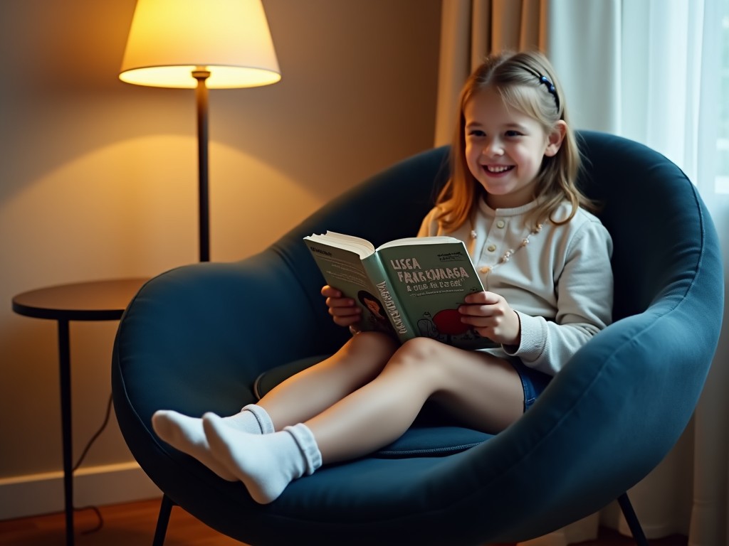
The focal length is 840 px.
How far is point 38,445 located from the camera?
2.05 meters

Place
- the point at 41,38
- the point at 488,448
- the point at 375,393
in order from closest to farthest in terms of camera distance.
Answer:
1. the point at 488,448
2. the point at 375,393
3. the point at 41,38

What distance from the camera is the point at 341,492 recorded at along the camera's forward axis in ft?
3.37

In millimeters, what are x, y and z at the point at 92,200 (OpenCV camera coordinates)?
(-657, -177, 2043)

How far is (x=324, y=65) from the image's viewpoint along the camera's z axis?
7.44ft

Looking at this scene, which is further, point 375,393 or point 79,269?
point 79,269

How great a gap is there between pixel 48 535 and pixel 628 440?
4.67 ft

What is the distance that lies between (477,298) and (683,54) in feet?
2.63

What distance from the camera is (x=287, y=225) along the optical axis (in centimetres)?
227

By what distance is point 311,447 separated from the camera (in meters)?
1.08

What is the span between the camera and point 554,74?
153 cm

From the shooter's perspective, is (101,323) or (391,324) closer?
(391,324)

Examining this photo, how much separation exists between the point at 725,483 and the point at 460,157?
831mm

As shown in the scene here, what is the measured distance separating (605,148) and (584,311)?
1.22ft

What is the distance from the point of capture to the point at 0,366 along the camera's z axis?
1994 millimetres

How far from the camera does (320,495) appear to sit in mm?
1030

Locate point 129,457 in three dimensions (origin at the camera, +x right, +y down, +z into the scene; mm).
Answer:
(-598, 470, 2146)

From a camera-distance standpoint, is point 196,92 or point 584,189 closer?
point 584,189

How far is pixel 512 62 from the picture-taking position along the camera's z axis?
1.49m

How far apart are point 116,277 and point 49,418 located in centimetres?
38

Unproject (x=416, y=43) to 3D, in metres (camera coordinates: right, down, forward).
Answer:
(0.15, -0.65, 2.40)

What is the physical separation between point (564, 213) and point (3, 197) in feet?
4.23

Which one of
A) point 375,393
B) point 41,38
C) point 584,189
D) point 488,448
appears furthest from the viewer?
point 41,38
